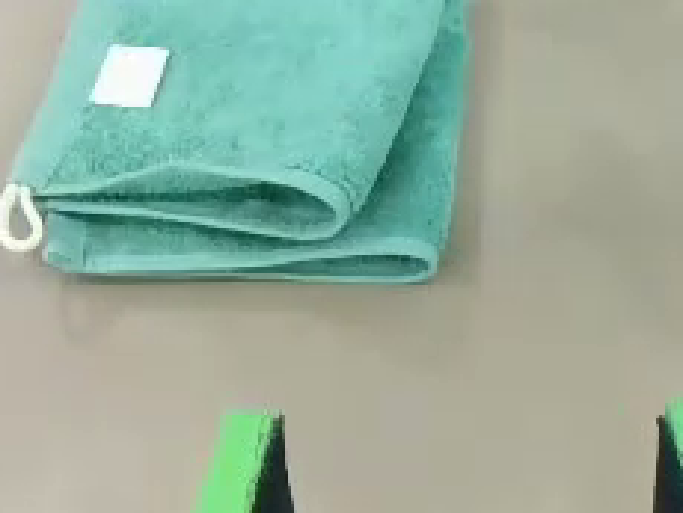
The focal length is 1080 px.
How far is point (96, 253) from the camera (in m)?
0.430
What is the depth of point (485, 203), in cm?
45.0
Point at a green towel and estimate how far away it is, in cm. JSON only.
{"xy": [292, 146], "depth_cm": 44.0}
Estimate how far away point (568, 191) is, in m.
0.453
